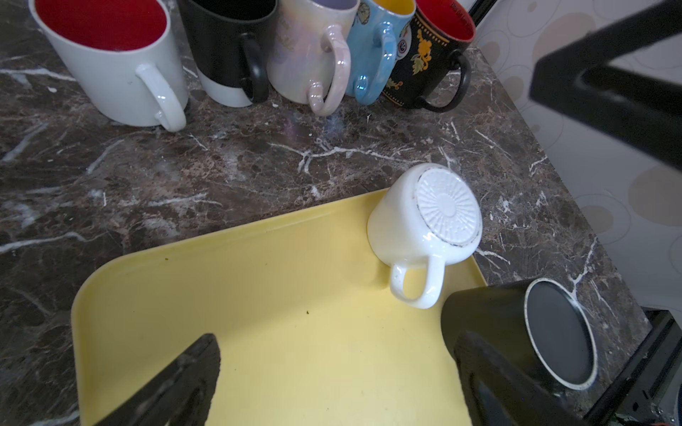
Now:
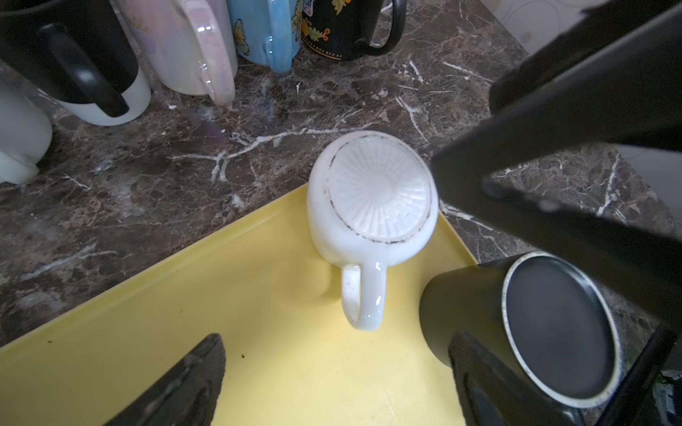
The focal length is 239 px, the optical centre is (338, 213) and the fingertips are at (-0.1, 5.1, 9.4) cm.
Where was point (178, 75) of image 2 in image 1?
[289, 84]
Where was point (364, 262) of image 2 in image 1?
[431, 254]
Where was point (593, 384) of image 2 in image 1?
[578, 375]
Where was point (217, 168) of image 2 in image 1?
[303, 162]
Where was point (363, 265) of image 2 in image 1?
[430, 257]
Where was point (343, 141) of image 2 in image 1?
[425, 167]
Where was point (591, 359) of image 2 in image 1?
[578, 359]
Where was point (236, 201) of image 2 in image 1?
[314, 191]
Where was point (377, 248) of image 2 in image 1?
[443, 246]
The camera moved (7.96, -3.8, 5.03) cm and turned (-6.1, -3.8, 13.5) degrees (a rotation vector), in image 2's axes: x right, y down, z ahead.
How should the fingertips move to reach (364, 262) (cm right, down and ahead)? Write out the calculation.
Same point in image 1: (431, 254)
Lens distortion: small
Without the rotation = (431, 254) rotated by (6.1, 3.8, -13.5) degrees = (453, 204)
Parallax in x = 453 - 364 = 89 px
Pixels from centre = 453 - 338 = 115 px
Depth = (focal length * move right - pixels from centre * move ahead) / parallax = (239 * 7.96 - 115 * 5.03) / 89 = (1902.44 - 578.45) / 89 = 1323.99 / 89 = 14.9 cm
Right of the camera = (x - centre x) * depth / focal length = (364 - 338) * 14.9 / 239 = 1.6 cm
Down from the camera = (y - centre y) * depth / focal length = (262 - 213) * 14.9 / 239 = 3.1 cm
From the fingertips = (right, down, depth) - fingertips = (1.6, 3.1, 14.9) - (-0.1, 5.1, 9.4) = (1.7, -2.0, 5.5) cm
Would the fingertips close on that exact spot? no
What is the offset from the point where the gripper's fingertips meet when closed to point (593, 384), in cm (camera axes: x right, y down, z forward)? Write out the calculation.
Same point in image 1: (578, 375)
Lens distortion: small
Without the rotation = (578, 375) rotated by (6.1, 3.8, -13.5) degrees = (628, 289)
Parallax in y = 289 - 384 = -95 px
Pixels from centre = 289 - 213 = 76 px
Depth = (focal length * move down - pixels from centre * move ahead) / parallax = (239 * (-3.8) - 76 * 5.03) / (-95) = (-908.2 - 382.28) / (-95) = -1290.48 / (-95) = 13.6 cm
Right of the camera: about 14.6 cm
Down from the camera: about 9.2 cm
From the fingertips = (right, down, depth) - fingertips = (14.6, 9.2, 13.6) - (-0.1, 5.1, 9.4) = (14.7, 4.1, 4.2) cm
Would the fingertips close on that exact spot? no
